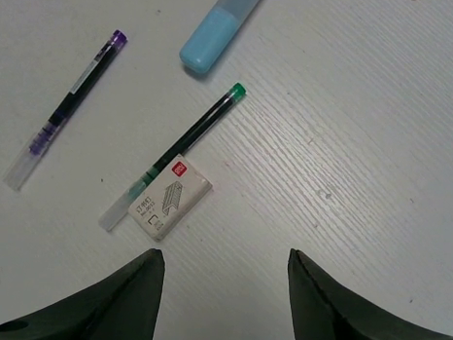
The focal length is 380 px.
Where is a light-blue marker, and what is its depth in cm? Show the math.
Pixel: (216, 31)
Opposite edges: (212, 8), (238, 27)
Apparent span = √((238 − 212)² + (27 − 8)²) = 32 px
Physical span ≈ 2.3 cm
Depth = focal length × physical span / apparent span = 380 × 2.3 / 32 = 27.3 cm
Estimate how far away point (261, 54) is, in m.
0.279
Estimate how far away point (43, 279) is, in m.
0.282
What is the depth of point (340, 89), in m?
0.273
